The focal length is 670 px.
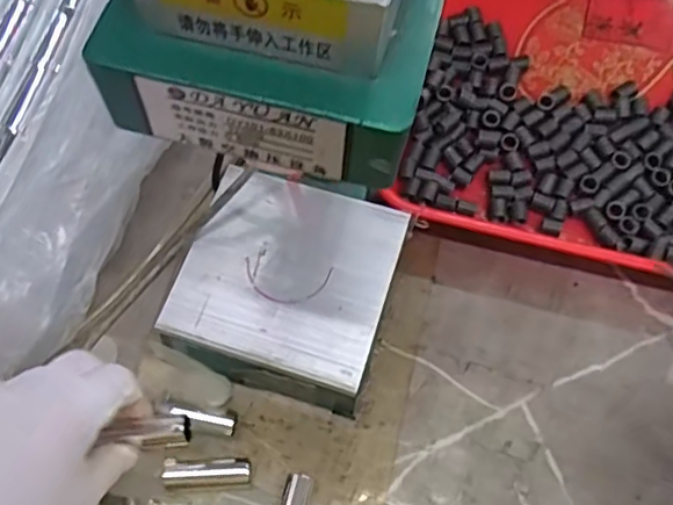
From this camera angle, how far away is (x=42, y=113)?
37.4 cm

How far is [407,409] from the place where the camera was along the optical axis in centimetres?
41.3

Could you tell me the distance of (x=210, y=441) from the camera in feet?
1.295

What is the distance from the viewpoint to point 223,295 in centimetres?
38.5

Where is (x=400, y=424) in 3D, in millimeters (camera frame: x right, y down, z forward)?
(39, 105, 408)

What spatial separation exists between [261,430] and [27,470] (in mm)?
147

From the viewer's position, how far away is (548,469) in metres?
0.403

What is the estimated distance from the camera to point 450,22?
506 millimetres

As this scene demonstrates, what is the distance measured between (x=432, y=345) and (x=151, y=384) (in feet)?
0.592

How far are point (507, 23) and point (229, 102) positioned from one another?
371 millimetres

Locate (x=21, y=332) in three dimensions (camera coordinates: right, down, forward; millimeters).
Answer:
(-172, 44, 350)

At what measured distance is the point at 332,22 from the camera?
0.591 ft

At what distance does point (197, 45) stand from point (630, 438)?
352mm

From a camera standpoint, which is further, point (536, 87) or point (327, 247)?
point (536, 87)

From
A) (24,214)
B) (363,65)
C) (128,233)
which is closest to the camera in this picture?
(363,65)

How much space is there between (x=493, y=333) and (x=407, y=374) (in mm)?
63

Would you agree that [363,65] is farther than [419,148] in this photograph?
No

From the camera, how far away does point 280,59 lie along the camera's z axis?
0.641ft

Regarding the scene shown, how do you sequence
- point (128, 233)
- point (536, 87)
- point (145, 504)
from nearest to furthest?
point (145, 504)
point (128, 233)
point (536, 87)

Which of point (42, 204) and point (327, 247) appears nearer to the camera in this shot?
point (42, 204)

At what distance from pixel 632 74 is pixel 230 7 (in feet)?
1.309

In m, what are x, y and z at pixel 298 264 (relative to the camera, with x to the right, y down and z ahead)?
(-0.023, 0.007, 0.402)

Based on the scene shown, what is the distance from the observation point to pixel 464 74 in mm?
493
